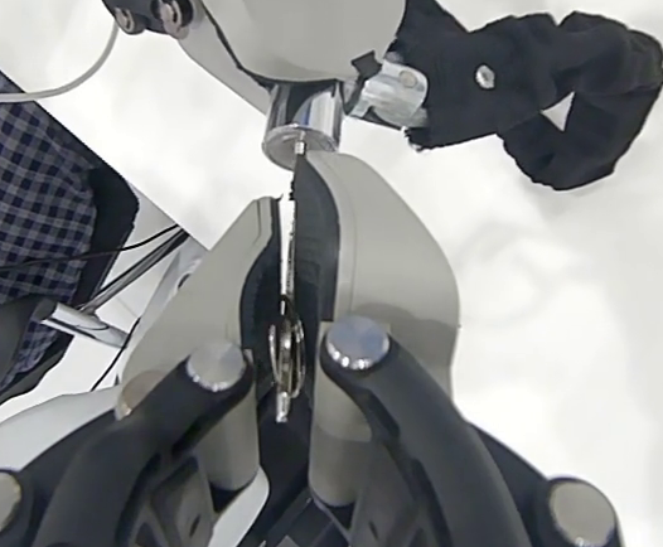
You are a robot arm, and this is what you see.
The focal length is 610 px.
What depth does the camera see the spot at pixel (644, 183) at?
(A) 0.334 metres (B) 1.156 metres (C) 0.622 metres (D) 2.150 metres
(A) 0.334 metres
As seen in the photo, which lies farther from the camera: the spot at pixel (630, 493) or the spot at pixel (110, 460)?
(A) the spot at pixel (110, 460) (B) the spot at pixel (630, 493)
(B) the spot at pixel (630, 493)
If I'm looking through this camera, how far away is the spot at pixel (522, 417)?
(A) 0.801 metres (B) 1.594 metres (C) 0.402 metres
(C) 0.402 metres
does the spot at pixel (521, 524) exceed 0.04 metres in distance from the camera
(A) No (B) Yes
(B) Yes
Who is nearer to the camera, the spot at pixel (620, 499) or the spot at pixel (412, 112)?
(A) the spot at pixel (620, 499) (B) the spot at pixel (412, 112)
(B) the spot at pixel (412, 112)
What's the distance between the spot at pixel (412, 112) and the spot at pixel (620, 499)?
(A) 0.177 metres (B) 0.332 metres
(B) 0.332 metres
